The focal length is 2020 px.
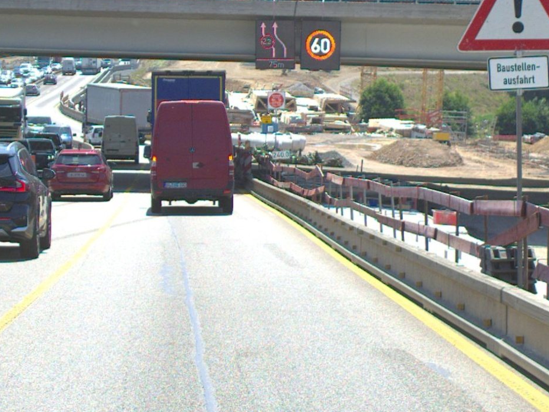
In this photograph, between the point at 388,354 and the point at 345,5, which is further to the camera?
the point at 345,5

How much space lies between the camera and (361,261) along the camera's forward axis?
27.8 meters

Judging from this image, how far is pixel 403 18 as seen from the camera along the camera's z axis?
2690 inches

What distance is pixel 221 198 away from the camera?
46.3 metres

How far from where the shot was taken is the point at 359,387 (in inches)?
518

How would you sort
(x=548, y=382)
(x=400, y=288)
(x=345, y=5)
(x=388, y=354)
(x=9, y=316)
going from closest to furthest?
(x=548, y=382) < (x=388, y=354) < (x=9, y=316) < (x=400, y=288) < (x=345, y=5)

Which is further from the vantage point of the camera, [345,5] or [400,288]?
[345,5]

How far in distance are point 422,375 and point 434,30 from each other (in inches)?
2187

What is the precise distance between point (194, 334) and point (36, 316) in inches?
85.3

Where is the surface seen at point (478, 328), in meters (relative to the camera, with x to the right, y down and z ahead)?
(1.72, 1.02, 17.07)

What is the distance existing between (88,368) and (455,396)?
111 inches

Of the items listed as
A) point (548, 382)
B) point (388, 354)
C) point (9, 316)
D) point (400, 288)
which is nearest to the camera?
point (548, 382)

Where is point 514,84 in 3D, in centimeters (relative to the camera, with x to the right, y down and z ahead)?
(225, -113, 1899)

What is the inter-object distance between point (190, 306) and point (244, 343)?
3.63 m

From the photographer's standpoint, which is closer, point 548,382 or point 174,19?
point 548,382

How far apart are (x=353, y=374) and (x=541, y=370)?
1.28 m

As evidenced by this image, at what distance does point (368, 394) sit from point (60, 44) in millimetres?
59613

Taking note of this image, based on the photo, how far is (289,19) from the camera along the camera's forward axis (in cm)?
6811

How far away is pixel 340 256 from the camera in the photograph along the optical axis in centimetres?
2877

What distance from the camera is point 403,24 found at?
227 ft

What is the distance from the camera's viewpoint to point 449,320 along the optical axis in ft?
60.0

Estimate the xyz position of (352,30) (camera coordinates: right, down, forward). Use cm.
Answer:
(262, -584, 6787)

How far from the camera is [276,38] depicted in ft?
224
